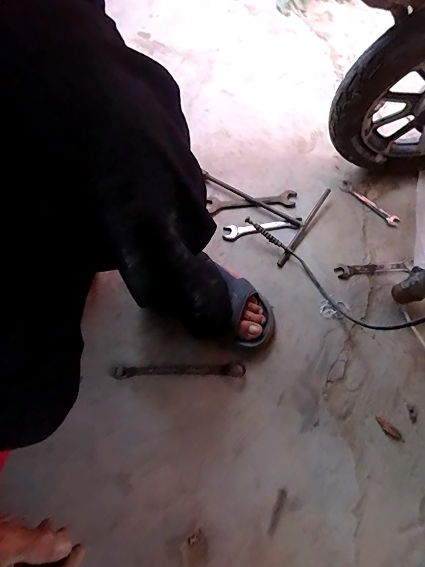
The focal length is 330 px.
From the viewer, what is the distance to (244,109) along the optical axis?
0.82 meters

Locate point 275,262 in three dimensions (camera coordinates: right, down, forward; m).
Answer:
(0.122, -0.041, 0.640)

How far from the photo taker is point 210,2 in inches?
38.47

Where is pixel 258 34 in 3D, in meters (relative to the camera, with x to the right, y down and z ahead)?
(0.128, -0.690, 0.918)

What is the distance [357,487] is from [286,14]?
1.16 metres

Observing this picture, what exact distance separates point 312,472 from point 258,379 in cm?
15.6

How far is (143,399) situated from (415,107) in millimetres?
664

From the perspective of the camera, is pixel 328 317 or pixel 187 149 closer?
pixel 187 149

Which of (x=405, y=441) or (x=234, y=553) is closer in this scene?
(x=234, y=553)

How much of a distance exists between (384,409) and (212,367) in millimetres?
282

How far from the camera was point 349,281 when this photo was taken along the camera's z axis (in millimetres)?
609

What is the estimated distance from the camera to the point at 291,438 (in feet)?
1.72

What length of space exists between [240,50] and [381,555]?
1.12 meters

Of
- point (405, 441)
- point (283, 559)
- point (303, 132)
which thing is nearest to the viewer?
point (283, 559)

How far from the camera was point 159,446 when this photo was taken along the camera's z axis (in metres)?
0.51

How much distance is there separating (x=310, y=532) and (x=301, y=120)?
80.6 centimetres

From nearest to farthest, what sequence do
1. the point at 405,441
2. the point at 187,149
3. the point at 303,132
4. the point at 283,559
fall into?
the point at 187,149
the point at 283,559
the point at 405,441
the point at 303,132

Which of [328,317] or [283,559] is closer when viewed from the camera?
[283,559]

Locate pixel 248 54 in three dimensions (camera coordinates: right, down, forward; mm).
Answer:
(97, -622, 898)

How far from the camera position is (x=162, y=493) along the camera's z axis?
19.17 inches

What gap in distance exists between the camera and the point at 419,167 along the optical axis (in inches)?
27.04

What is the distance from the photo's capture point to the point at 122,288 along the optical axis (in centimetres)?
60.8

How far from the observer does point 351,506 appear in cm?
48.2
